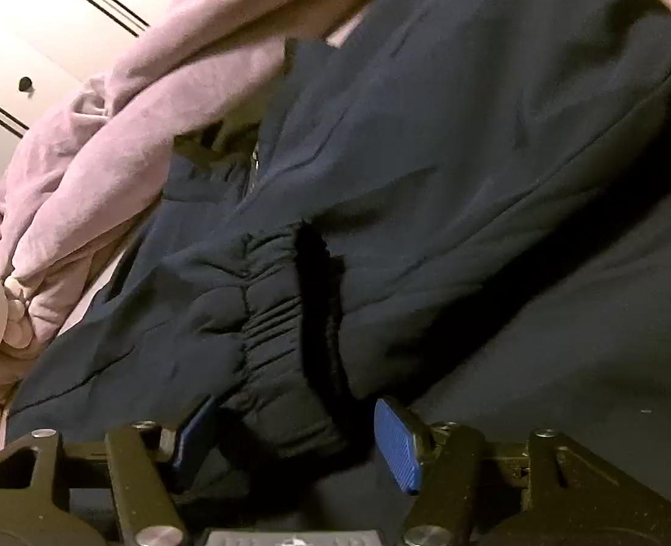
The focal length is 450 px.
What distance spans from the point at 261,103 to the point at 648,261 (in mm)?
380

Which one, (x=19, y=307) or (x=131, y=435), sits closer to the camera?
(x=131, y=435)

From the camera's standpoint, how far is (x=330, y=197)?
0.211m

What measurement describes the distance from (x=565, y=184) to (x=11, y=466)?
0.162 metres

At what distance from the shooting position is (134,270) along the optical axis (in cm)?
37.2

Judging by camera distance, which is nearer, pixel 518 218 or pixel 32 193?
pixel 518 218

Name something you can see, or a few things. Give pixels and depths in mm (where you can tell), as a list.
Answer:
- jacket [500, 141]: 159 mm
- gathered elastic cuff [281, 347]

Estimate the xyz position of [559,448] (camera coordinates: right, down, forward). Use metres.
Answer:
(0.047, 0.035, 0.080)

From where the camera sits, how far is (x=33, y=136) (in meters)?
0.641

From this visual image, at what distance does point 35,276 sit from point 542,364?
0.744m

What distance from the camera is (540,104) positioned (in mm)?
144

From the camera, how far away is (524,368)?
12.6 cm

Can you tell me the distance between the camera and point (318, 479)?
14.0cm

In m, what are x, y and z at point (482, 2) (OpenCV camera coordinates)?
(0.065, -0.115, 0.162)

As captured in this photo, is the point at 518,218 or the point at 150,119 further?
the point at 150,119

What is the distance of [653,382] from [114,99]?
2.137ft

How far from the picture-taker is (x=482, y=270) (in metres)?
0.135

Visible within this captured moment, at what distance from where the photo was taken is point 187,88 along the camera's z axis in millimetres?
479
